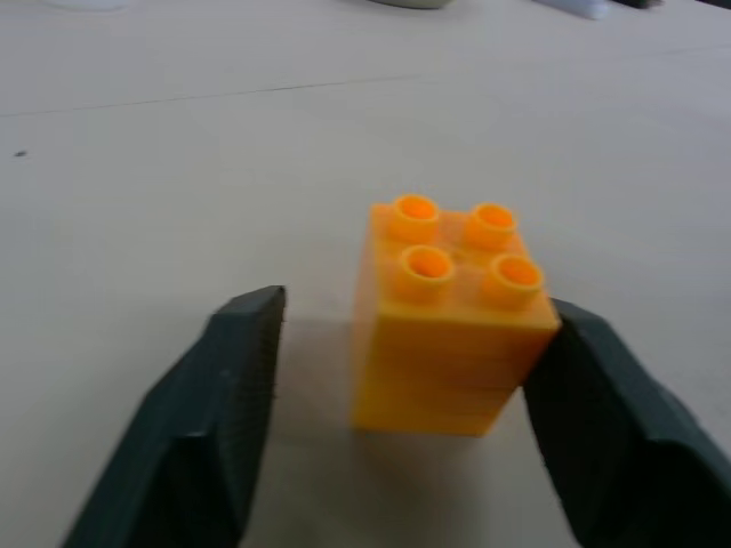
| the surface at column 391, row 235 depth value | 8.9 cm |
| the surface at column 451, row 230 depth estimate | 9.3 cm |
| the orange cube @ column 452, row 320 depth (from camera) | 7.5 cm |
